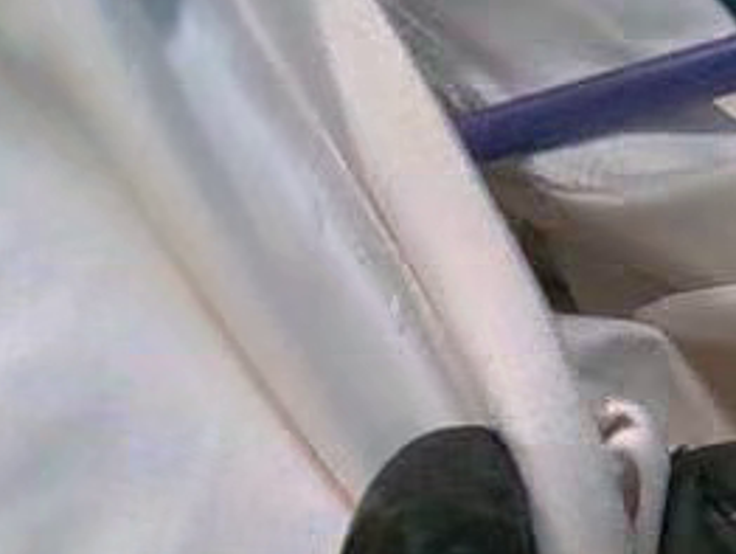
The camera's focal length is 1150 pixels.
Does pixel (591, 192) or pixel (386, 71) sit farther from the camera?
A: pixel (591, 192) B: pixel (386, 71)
A
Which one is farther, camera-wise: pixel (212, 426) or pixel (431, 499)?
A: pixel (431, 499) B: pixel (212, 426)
B
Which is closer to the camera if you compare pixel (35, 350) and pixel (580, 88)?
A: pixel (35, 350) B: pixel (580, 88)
A
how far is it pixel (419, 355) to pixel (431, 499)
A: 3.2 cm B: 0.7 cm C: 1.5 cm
A
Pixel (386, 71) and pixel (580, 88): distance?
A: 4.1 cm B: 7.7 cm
A
